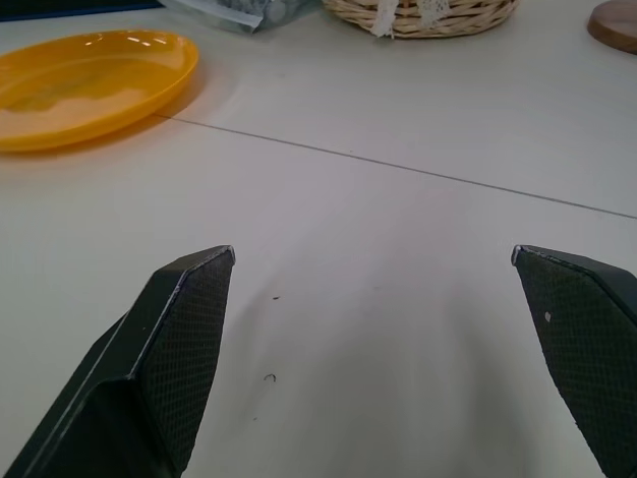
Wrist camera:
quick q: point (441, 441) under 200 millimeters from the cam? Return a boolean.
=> true
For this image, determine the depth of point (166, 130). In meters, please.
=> I'd say 0.277 meters.
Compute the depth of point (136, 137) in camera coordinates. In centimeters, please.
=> I'd say 27.2 centimeters.
